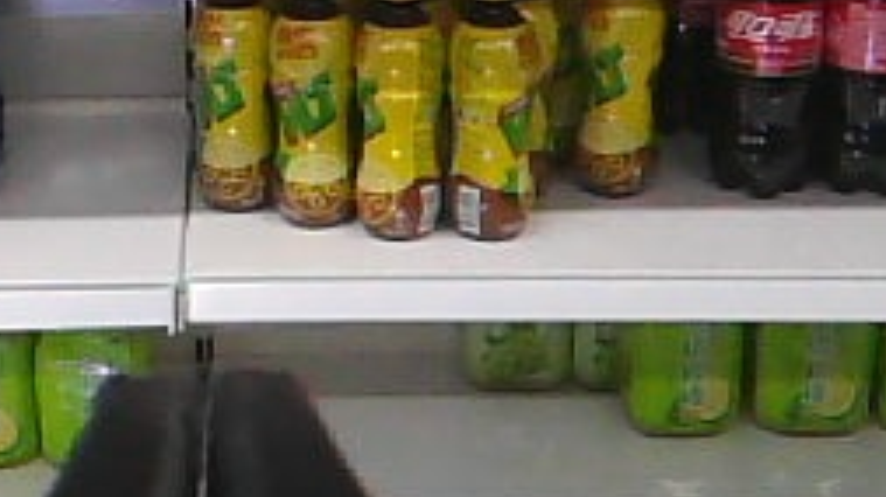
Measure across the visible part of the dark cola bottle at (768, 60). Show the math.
Actual size ≈ 7.5 cm
Edge pixels: (717, 57), (818, 64)
Size in pixels = sqrt((818 - 717)^2 + (64 - 57)^2) = 101 px
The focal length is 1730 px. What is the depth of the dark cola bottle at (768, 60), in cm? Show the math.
Distance = focal length * actual size / size in pixels = 1730 * 7.5 / 101 = 128.5 cm
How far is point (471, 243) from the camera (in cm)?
130.9
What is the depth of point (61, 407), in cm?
146.5
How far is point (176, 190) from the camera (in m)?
1.427
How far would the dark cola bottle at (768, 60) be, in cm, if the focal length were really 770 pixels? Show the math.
Distance = focal length * actual size / size in pixels = 770 * 7.5 / 101 = 57.2 cm
